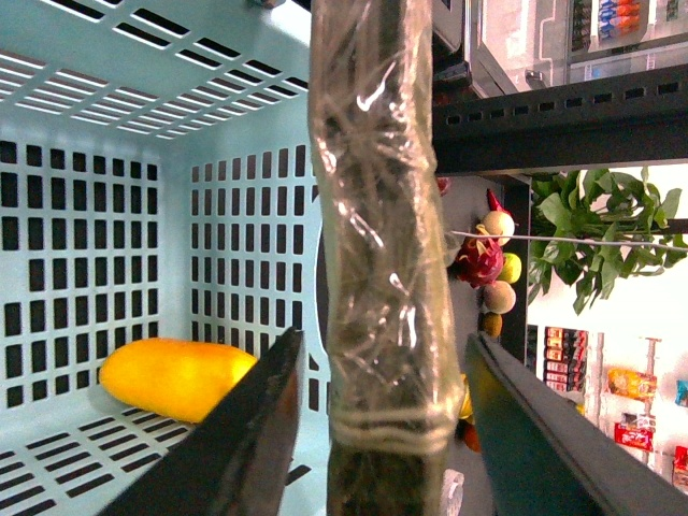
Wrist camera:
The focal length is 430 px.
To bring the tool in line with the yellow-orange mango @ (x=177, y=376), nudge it left.
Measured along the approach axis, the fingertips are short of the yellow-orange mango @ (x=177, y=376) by 0.143 m.
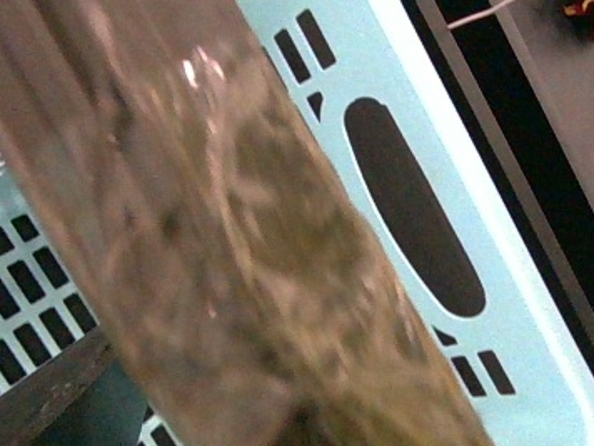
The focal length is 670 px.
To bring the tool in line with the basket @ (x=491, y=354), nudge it right.
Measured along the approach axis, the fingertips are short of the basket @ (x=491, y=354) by 0.160 m.
